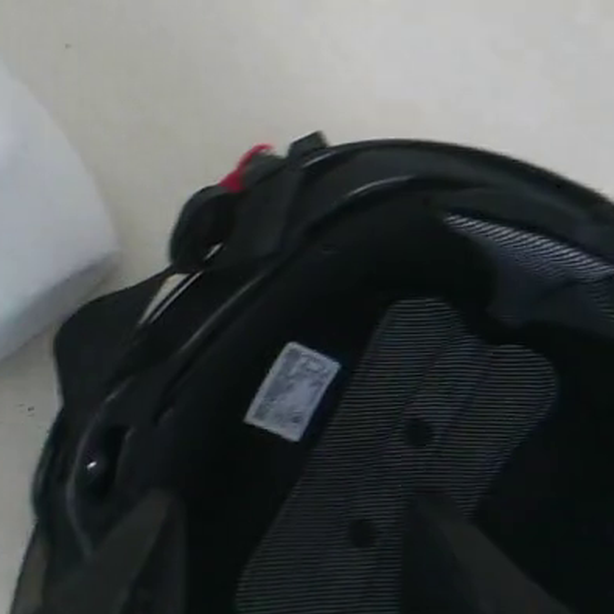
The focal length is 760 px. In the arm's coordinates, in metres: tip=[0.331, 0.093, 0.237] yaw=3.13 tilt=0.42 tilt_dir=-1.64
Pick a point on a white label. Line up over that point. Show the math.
White label: pixel (294, 390)
Going straight down, the gripper lands at: (275, 447)
Gap right in the image ≈ 0.008 m
Gap up in the image ≈ 0.024 m
Image right, in the arm's axes = (cos(yaw), sin(yaw)) = (cos(3.13), sin(3.13)) = (-1.000, 0.012)
Image up, in the arm's axes = (-sin(yaw), cos(yaw)) = (-0.012, -1.000)
Move = gap right × image right + gap up × image up = 0.008 × (-1.000, 0.012) + 0.024 × (-0.012, -1.000) = (-0.008, -0.024) m
New position = tip + move = (0.331, 0.093) + (-0.008, -0.024) = (0.323, 0.069) m
Distance to move = √((-0.008)² + (-0.024)²) = 0.025 m
Lined up already (within 0.02 m)? 0.025 ≥ 0.02, so no
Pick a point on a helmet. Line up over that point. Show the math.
Helmet: pixel (551, 404)
Going straight down, the gripper lands at: (275, 447)
Gap right in the image ≈ 0.108 m
Gap up in the image ≈ 0.020 m
Image right, in the arm's axes = (cos(yaw), sin(yaw)) = (cos(3.13), sin(3.13)) = (-1.000, 0.012)
Image up, in the arm's axes = (-sin(yaw), cos(yaw)) = (-0.012, -1.000)
Move = gap right × image right + gap up × image up = 0.108 × (-1.000, 0.012) + 0.020 × (-0.012, -1.000) = (-0.108, -0.019) m
New position = tip + move = (0.331, 0.093) + (-0.108, -0.019) = (0.223, 0.074) m
Distance to move = √((-0.108)² + (-0.019)²) = 0.110 m
Lined up already (within 0.02 m)? 0.110 ≥ 0.02, so no
